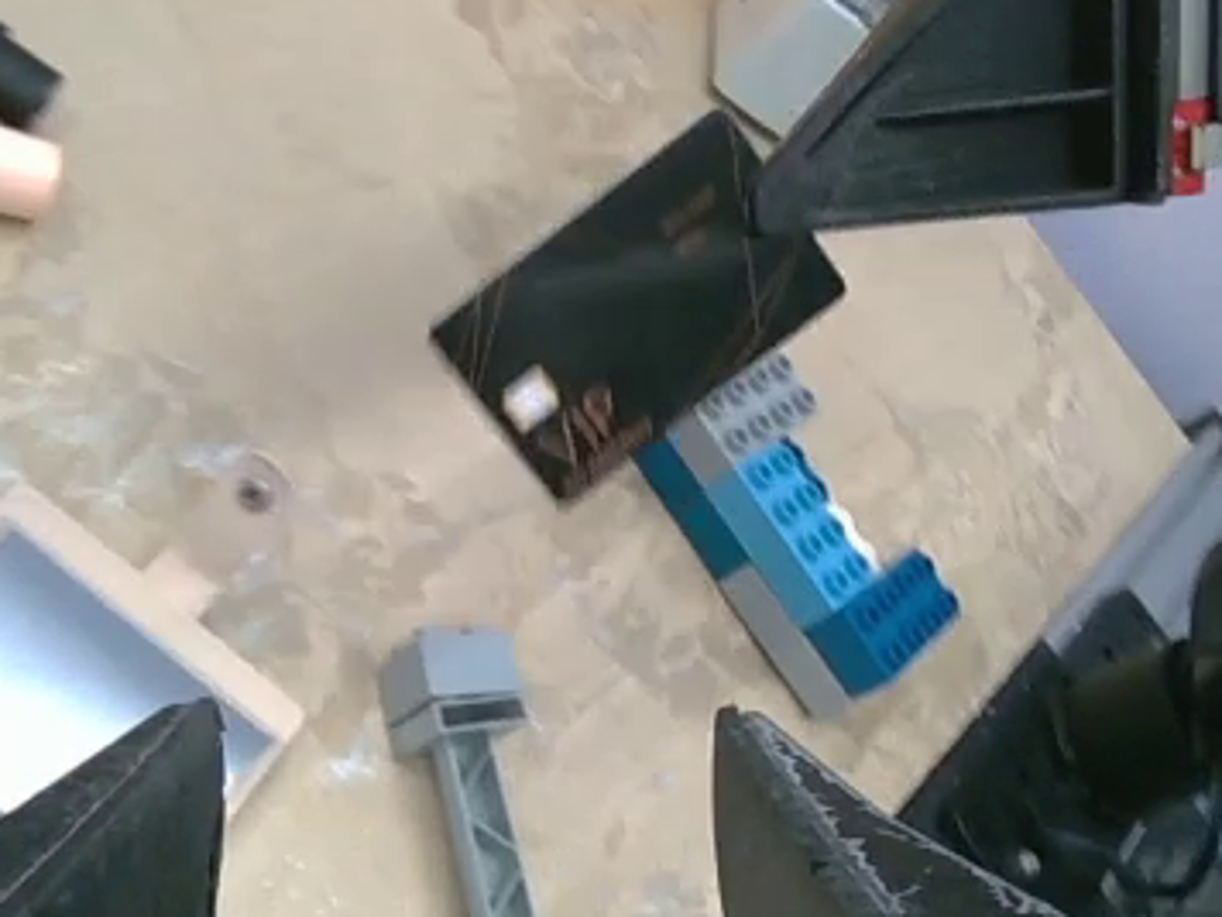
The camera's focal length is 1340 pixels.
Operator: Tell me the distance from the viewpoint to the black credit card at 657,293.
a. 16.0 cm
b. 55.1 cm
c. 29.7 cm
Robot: c
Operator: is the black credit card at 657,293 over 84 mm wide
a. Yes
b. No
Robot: b
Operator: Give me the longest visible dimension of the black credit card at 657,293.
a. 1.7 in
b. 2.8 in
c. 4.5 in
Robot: b
